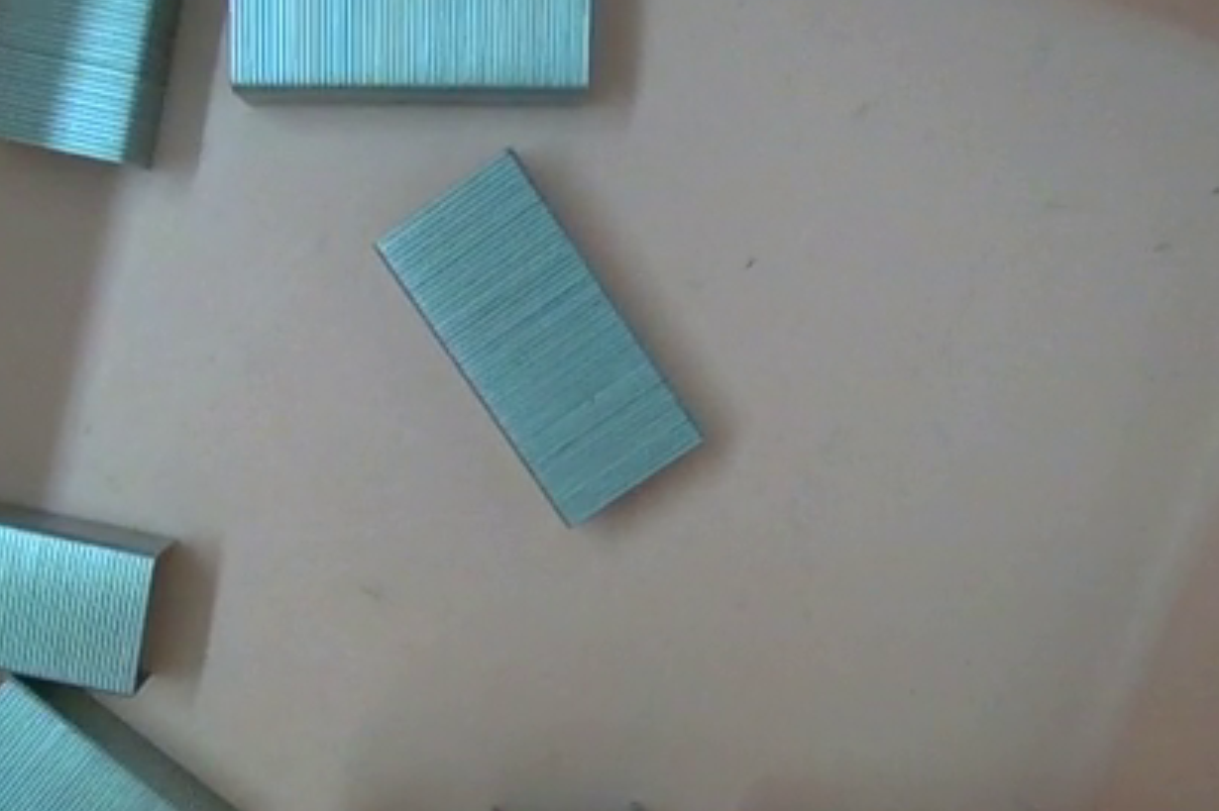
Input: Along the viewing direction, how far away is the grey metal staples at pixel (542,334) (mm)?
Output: 88 mm
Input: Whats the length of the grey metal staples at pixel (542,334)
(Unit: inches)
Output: 1.0 in
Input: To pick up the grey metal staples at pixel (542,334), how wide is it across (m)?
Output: 0.012 m
